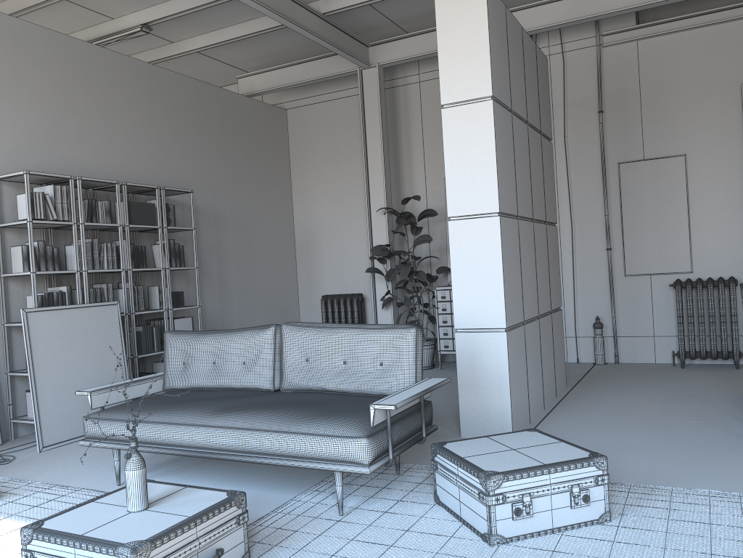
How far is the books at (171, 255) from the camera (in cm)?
683.9
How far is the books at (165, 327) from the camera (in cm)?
690.8
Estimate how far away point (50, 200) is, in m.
5.62
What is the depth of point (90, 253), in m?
5.99
